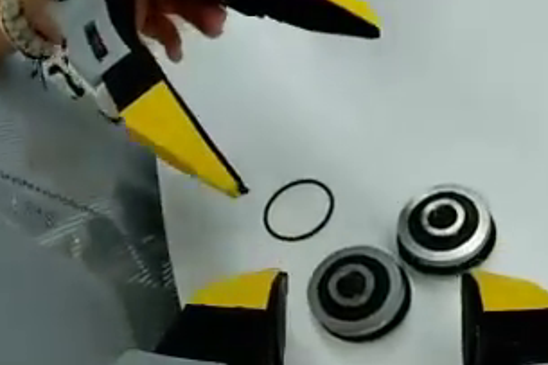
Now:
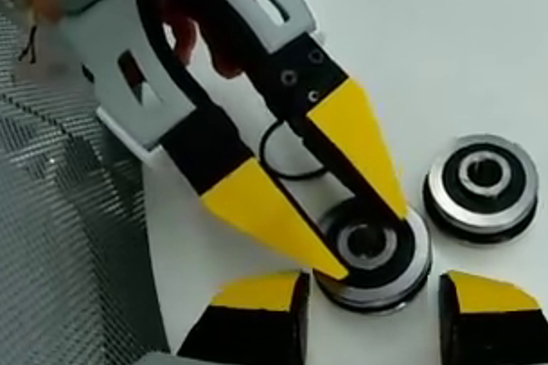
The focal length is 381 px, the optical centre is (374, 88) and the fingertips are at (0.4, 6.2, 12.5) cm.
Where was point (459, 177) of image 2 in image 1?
[421, 224]
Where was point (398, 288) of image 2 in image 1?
[383, 318]
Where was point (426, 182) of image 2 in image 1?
[398, 232]
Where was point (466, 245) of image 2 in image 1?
[434, 278]
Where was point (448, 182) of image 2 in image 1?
[413, 230]
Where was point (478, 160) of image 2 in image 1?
[436, 208]
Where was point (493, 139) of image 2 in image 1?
[450, 186]
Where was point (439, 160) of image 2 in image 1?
[406, 212]
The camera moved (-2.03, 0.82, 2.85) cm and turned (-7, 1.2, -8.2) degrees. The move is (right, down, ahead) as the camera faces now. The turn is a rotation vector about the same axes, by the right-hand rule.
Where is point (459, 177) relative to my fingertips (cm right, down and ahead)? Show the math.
Match in image 1: (421, 224)
Lens distortion: small
Without the rotation = (421, 224) rotated by (7, -1.2, 8.2) degrees = (396, 178)
Shift in x = 396 − 459 = -63 px
Pixels from centre = 396 − 374 = 22 px
Depth = (focal length × move right − pixels from centre × move ahead) ÷ shift = (381 × (-2.03) − 22 × 2.85) ÷ (-63) = (-773.43 − 62.7) ÷ (-63) = -836.13 ÷ (-63) = 13.3 cm
Right of the camera ≈ 3.1 cm
Down from the camera ≈ 3.2 cm
From the fingertips = (right, down, depth) − fingertips = (3.1, 3.2, 13.3) − (0.4, 6.2, 12.5) = (2.7, -3.0, 0.8) cm
Between the fingers? no
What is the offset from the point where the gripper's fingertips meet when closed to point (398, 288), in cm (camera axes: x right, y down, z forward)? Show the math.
Match in image 1: (383, 318)
Lens distortion: too large to triangulate
Estimated depth ≈ 10.7 cm
Right of the camera ≈ 0.7 cm
Down from the camera ≈ 6.2 cm
From the fingertips = (right, down, depth) − fingertips = (0.7, 6.2, 10.7) − (0.4, 6.2, 12.5) = (0.3, 0.0, -1.8) cm
Between the fingers? yes
